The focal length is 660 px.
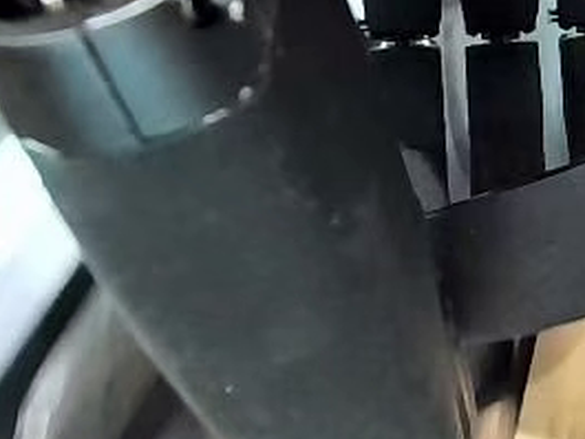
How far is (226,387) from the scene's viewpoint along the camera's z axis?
8.5 cm

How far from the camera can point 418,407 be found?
9.1 cm

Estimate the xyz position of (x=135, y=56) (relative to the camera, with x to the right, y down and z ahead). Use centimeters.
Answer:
(-1.3, -1.4, 5.8)

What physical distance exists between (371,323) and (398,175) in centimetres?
1.8

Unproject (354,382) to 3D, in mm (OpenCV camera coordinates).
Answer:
(8, 20, 85)

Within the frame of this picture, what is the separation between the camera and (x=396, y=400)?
89 mm

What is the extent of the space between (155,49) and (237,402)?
0.154ft

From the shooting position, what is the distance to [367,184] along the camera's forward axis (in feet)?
0.242

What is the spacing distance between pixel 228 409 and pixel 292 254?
0.026 m

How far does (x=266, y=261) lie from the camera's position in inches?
2.86

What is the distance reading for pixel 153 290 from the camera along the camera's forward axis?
0.245ft

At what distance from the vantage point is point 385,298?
0.262 feet

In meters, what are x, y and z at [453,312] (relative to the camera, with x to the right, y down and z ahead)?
(0.023, 0.013, 0.094)

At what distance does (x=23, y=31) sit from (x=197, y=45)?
0.013 meters

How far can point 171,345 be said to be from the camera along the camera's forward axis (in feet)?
0.265

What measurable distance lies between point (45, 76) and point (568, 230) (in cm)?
6.3

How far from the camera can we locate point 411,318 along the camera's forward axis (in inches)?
3.30
